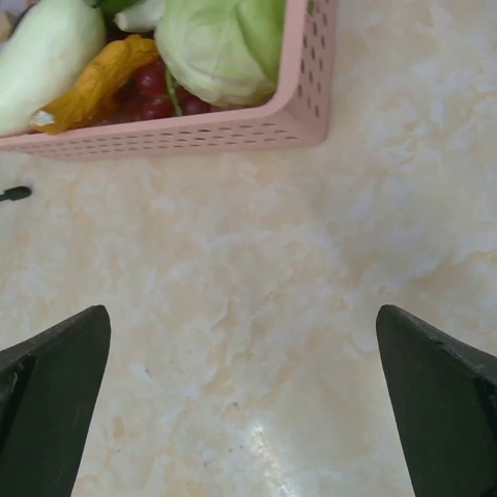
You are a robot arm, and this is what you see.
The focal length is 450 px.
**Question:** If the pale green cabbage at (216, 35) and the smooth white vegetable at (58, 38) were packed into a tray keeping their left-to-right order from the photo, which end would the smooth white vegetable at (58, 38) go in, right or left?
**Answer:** left

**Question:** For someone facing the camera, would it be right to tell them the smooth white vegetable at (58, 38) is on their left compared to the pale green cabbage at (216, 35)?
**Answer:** no

